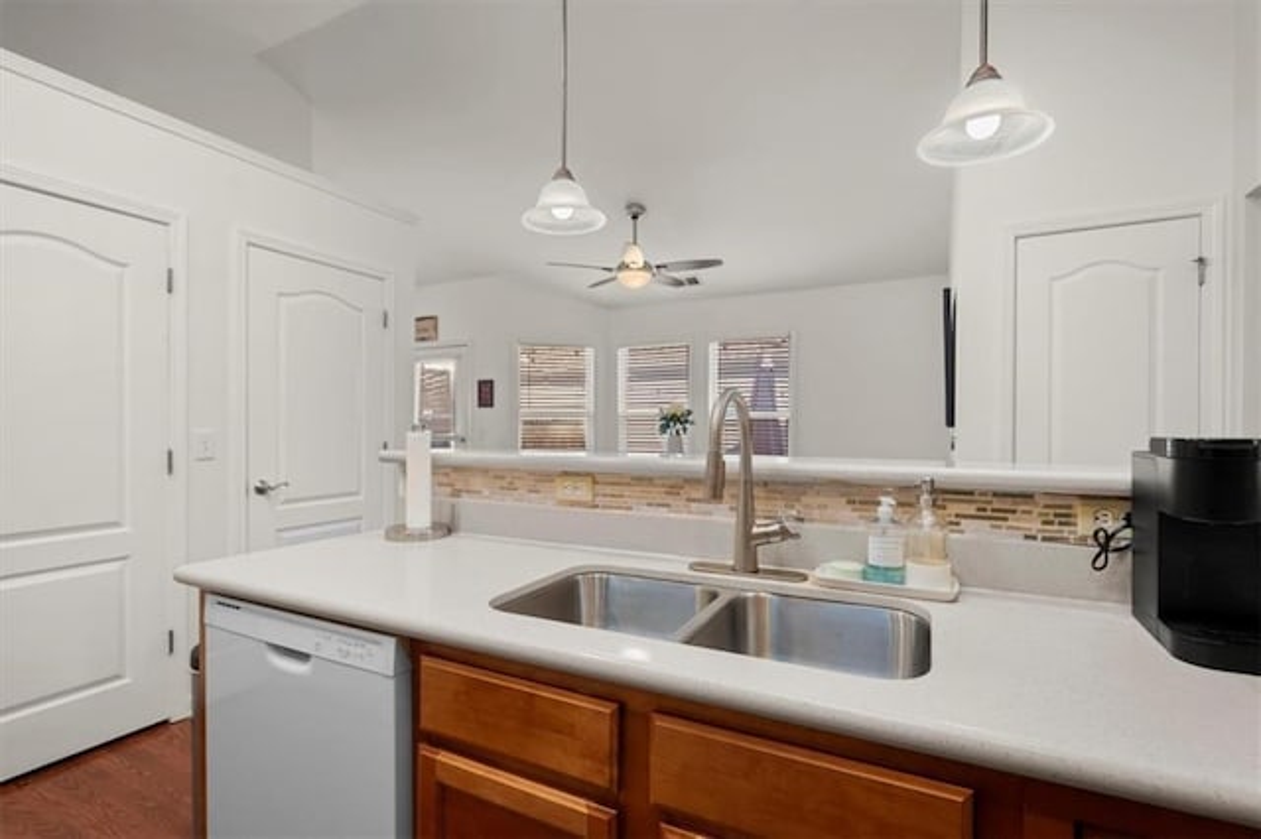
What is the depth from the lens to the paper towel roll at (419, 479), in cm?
173.4
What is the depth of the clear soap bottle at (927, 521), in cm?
121.6
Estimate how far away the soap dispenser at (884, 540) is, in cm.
121.2
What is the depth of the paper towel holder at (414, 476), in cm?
174.1
